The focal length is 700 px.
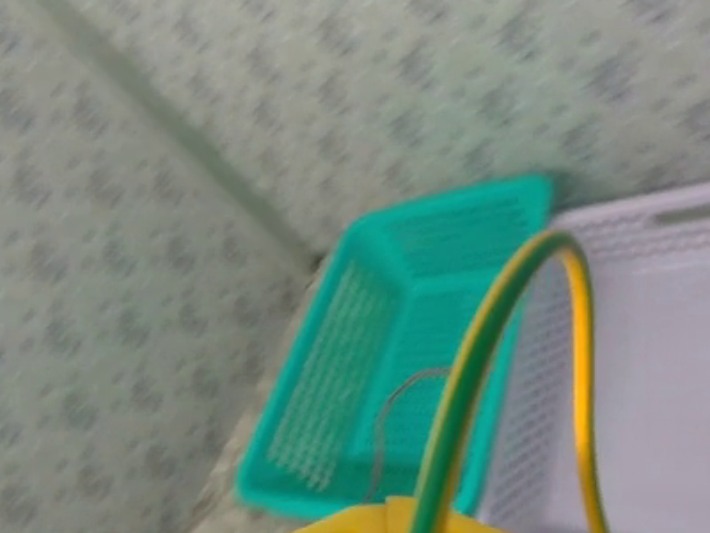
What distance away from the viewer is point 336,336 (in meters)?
0.755

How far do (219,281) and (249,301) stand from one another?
0.191ft

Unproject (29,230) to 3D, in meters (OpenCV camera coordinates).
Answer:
(-0.365, -0.041, 0.788)

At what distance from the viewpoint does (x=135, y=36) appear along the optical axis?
812mm

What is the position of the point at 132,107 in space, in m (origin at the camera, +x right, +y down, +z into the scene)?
(-0.280, -0.200, 0.881)

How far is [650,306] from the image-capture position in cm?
61.3

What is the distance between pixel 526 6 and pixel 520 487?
1.280 ft

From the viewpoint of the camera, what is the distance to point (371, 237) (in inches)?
31.71

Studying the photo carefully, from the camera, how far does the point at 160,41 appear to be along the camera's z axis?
0.803m

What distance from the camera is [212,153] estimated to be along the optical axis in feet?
3.068

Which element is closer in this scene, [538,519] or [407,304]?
[538,519]

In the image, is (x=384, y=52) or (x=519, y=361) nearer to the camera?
(x=519, y=361)

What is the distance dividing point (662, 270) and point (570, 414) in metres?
0.161

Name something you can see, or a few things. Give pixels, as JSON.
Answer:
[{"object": "yellow-green cable", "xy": [492, 326]}]

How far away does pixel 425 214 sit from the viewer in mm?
753

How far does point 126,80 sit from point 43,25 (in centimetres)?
10.7

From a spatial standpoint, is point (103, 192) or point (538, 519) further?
point (103, 192)

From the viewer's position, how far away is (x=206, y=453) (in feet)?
3.061
